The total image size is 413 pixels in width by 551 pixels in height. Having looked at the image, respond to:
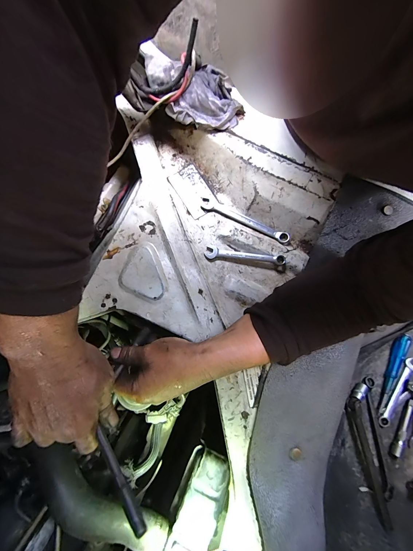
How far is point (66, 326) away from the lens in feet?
0.732

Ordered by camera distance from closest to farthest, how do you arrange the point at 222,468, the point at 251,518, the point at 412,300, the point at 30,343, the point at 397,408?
the point at 30,343, the point at 412,300, the point at 251,518, the point at 222,468, the point at 397,408

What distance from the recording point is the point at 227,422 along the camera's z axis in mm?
352

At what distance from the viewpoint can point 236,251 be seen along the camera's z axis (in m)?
0.406

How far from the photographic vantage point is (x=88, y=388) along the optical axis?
24.9 centimetres

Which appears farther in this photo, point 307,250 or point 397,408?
point 397,408

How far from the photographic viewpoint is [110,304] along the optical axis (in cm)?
39.0

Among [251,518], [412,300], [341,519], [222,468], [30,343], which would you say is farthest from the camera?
[341,519]

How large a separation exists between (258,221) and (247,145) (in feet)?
0.398

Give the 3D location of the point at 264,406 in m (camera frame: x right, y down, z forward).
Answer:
(0.082, 0.185, 0.354)

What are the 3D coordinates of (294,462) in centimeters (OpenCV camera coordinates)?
(12.0, 25.3, 33.9)

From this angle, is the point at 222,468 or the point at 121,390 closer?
the point at 121,390

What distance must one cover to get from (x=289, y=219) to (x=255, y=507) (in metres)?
0.399

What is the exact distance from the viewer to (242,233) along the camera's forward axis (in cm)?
41.1

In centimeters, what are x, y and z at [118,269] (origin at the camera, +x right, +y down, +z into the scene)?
(-14.1, -1.0, 39.9)

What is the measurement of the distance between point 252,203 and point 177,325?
0.756 feet

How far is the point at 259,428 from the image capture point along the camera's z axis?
1.140 ft

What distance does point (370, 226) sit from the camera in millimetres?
391

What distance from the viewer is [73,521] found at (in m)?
0.317

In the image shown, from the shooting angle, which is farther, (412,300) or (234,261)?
(234,261)

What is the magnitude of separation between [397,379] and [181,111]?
2.285 feet

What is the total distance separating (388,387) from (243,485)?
430 millimetres

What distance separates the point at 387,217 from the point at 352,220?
0.175ft
